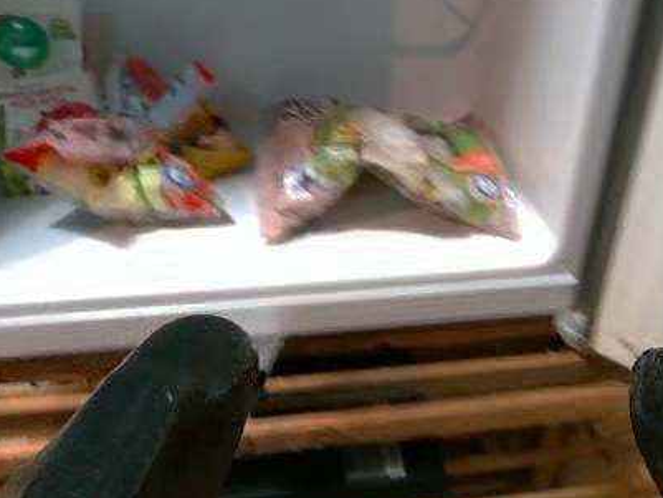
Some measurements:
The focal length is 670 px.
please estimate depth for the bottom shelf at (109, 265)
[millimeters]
Somewhere near 357 mm.

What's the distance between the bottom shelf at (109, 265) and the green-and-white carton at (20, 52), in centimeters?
15.2 cm or so.

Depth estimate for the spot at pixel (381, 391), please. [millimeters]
Depth: 331 mm.

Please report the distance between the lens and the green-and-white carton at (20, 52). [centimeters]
Close to 41.6 cm.

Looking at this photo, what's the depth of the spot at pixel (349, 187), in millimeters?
It's about 404 mm away.

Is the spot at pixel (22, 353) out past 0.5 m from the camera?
No

